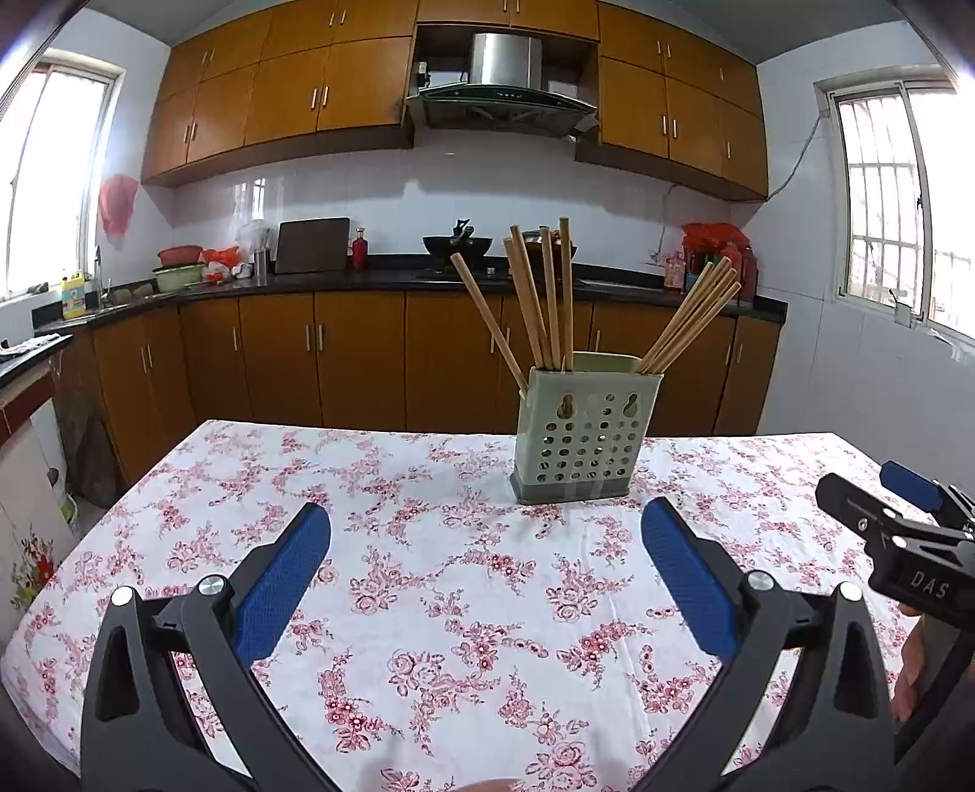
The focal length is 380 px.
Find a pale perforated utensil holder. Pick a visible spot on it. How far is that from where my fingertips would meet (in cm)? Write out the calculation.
Where the fingertips would meet: at (485, 494), depth ≈ 13.1 cm
Pale perforated utensil holder: at (584, 421), depth ≈ 34.4 cm
Forward = object depth − fingertip depth = 34.4 − 13.1 = 21.3 cm
Right of the fingertips ≈ 9.2 cm
Down from the fingertips ≈ -1.1 cm
Distance = √(forward² + right² + down²) = √(21.3² + 9.2² + (-1.1)²) = 23.2 cm
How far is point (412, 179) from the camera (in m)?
1.731
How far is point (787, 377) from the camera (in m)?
1.549
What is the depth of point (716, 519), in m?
0.344
